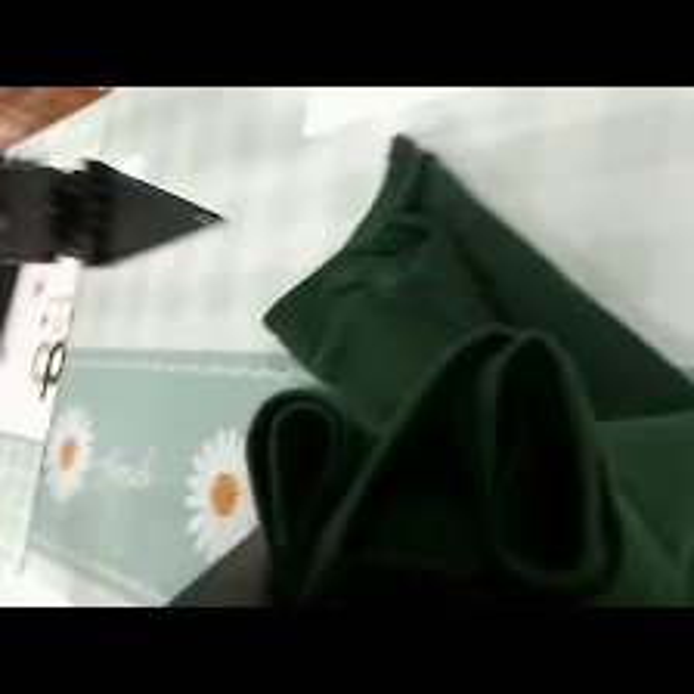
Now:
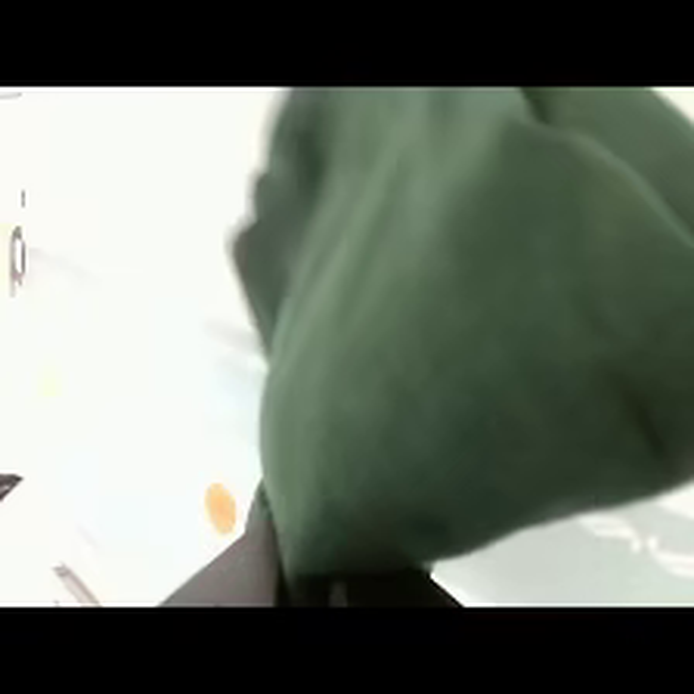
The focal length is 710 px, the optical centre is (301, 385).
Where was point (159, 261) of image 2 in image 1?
[194, 306]
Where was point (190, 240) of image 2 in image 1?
[223, 283]
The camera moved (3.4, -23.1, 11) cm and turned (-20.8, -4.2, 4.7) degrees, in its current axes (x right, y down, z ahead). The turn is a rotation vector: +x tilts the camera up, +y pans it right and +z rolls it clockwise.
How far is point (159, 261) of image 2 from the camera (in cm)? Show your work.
In image 1: (194, 306)
Lens distortion: small
Without the rotation = (194, 306) rotated by (20.8, 4.2, -4.7) degrees = (220, 32)
Shift in y = 32 - 261 = -229 px
Pixels from centre = 32 - 385 = -353 px
Depth = (focal length * move down - pixels from centre * move ahead) / shift = (710 * (-23.1) - (-353) * 11) / (-229) = (-16401 - (-3883)) / (-229) = -12518 / (-229) = 54.7 cm
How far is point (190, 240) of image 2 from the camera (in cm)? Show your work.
In image 1: (223, 283)
Lens distortion: small
Without the rotation = (223, 283) rotated by (20.8, 4.2, -4.7) degrees = (249, 0)
Shift in y = 0 - 240 = -240 px
Pixels from centre = 0 - 385 = -385 px
Depth = (focal length * move down - pixels from centre * move ahead) / shift = (710 * (-23.1) - (-385) * 11) / (-240) = (-16401 - (-4235)) / (-240) = -12166 / (-240) = 50.7 cm
